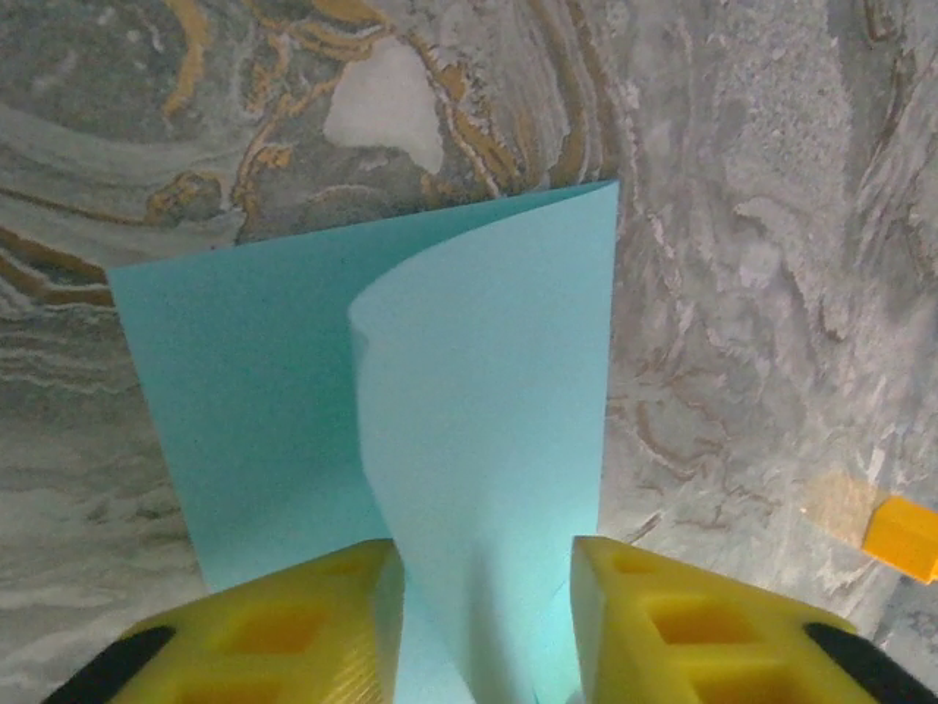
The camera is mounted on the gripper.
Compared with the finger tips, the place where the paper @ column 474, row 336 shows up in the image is higher.
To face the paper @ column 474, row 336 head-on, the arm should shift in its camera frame up.
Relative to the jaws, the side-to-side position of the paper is 0.2 cm left.
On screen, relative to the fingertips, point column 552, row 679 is lower.
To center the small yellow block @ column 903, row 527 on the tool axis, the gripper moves 26.6 cm right and 18.2 cm down.
